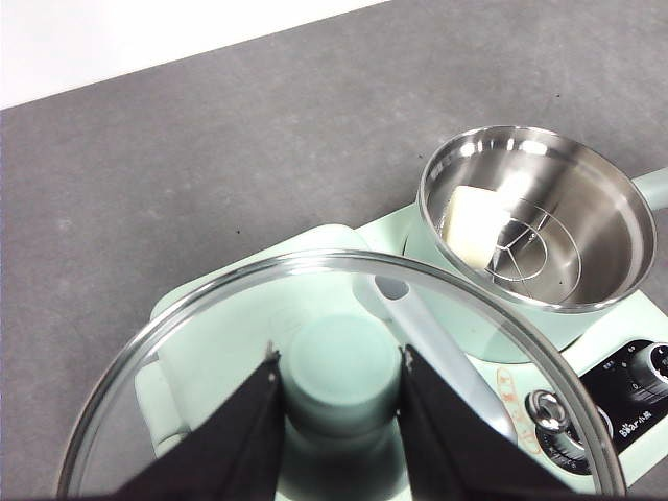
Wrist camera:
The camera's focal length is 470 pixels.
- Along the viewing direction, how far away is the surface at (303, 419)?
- Looks like 0.100 m.
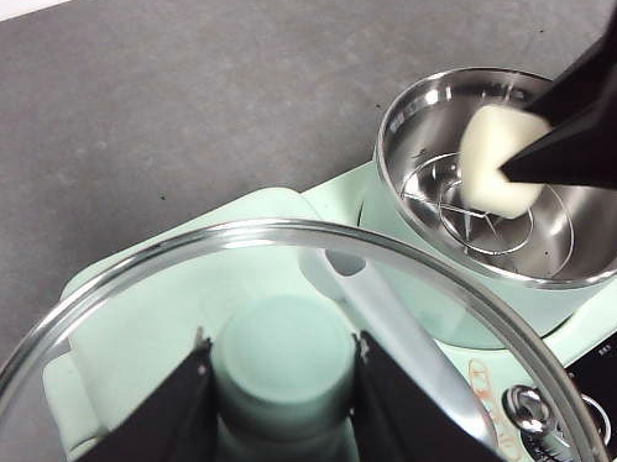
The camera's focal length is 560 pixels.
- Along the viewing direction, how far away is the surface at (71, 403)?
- Looks like 0.290 m.
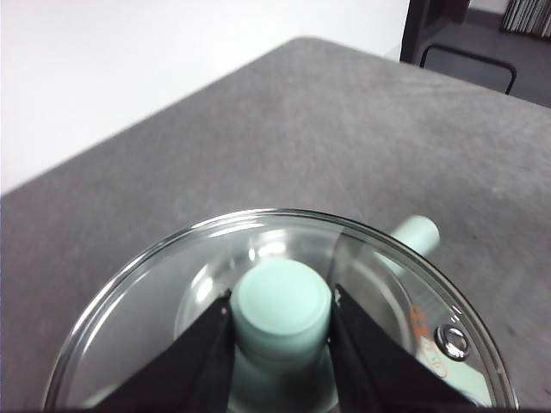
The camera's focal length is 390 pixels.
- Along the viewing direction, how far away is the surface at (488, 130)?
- Looks like 0.648 m.
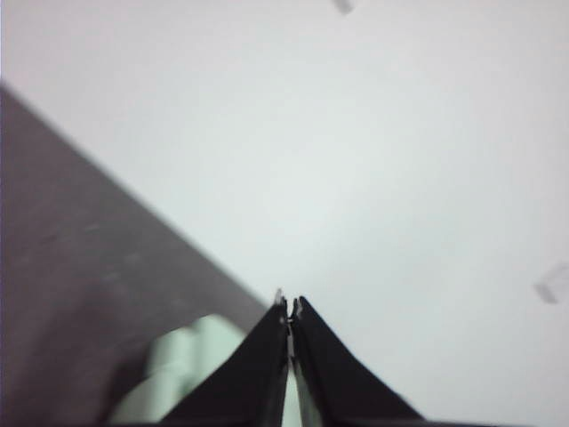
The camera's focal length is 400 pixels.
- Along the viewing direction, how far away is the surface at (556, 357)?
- Looks like 1.079 m.
